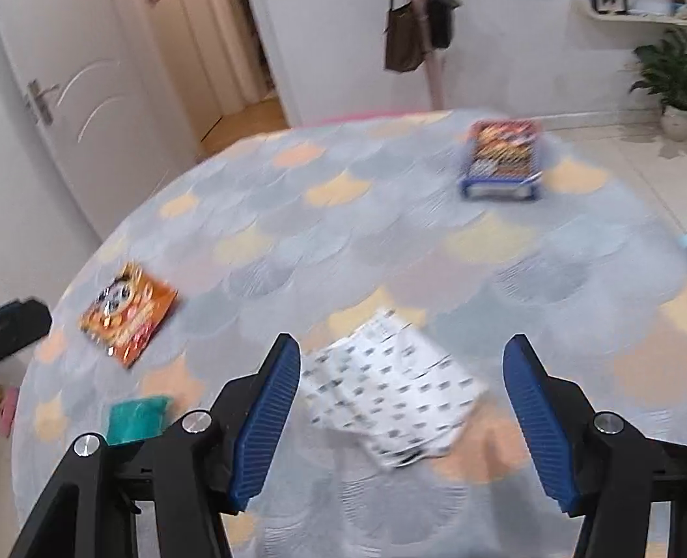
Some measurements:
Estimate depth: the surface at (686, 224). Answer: 103.2 cm
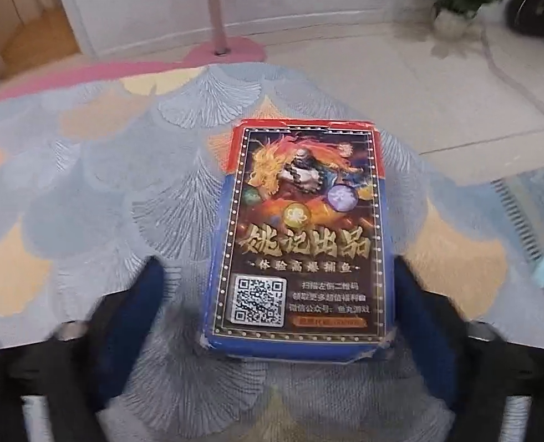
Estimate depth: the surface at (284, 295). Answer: 10.5 cm
